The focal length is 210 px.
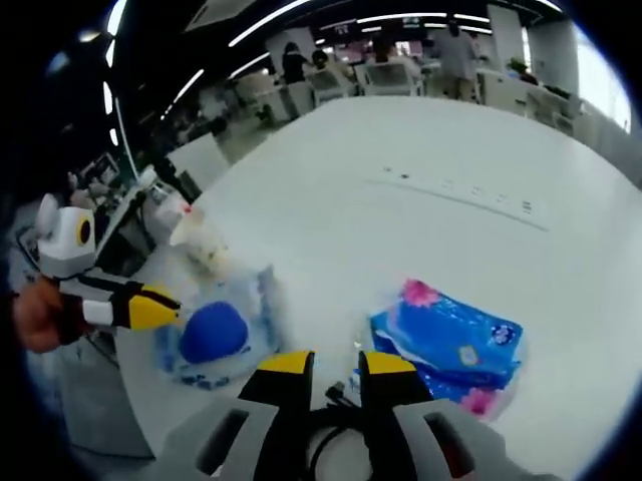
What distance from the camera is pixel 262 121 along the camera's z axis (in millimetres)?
3455

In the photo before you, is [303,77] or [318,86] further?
[303,77]

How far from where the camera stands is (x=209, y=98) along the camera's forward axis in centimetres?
306.5

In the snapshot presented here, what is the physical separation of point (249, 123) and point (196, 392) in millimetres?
4622

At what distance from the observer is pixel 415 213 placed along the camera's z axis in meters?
0.25

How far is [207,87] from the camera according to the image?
290.2 cm

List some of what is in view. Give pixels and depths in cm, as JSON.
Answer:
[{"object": "blue floral tissue pack", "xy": [454, 346], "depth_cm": 13.7}]

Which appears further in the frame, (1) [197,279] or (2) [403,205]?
(1) [197,279]

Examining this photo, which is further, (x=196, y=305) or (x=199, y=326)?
(x=196, y=305)

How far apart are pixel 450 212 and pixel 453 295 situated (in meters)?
0.12

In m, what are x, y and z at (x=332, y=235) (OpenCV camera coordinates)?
(0.003, -0.019, 0.270)

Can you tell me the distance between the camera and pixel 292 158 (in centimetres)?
45.8

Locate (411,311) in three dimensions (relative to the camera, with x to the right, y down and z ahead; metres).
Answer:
(0.070, 0.052, 0.169)

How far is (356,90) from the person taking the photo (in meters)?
2.06

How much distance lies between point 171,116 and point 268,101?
2.08 m

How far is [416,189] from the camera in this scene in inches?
11.05

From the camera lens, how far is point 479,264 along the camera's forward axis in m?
0.19

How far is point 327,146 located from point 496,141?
0.39m
